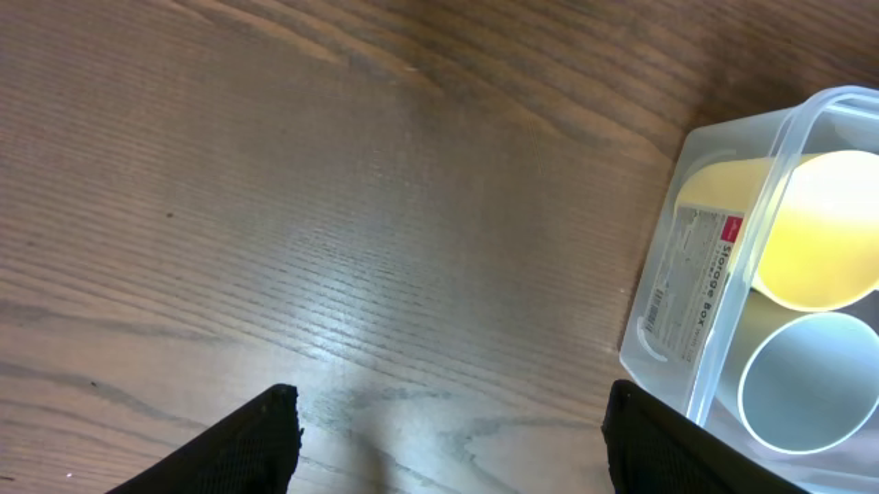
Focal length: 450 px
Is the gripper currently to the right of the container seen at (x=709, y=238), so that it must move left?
no
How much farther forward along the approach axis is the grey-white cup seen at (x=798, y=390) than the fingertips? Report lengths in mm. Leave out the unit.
119
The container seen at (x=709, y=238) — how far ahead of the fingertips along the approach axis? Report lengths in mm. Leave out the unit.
134
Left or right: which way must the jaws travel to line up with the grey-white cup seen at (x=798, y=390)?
right
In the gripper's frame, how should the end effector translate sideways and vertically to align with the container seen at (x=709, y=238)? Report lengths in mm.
136 to the right; 23 down
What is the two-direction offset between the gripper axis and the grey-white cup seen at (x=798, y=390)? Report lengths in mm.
201 to the right; 110 down
